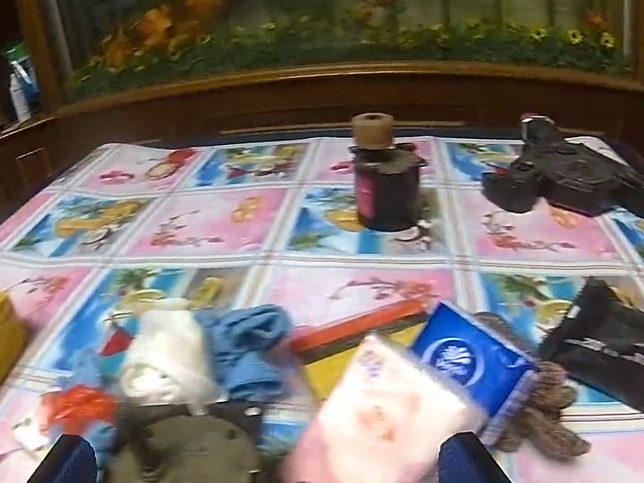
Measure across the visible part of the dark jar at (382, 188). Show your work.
True size ≈ 5.3 cm
Edge pixels: (354, 190), (420, 186)
Size in pixels = √((420 − 354)² + (190 − 186)²) = 66 px
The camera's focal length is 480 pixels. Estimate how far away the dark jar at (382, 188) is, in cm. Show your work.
Distance from the camera = focal length × true size / size in pixels = 480 × 5.3 / 66 = 38.5 cm
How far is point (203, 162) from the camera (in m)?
0.583
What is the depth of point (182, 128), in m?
1.299
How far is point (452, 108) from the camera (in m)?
1.092
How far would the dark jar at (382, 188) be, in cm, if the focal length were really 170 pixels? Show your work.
Distance from the camera = focal length × true size / size in pixels = 170 × 5.3 / 66 = 13.7 cm
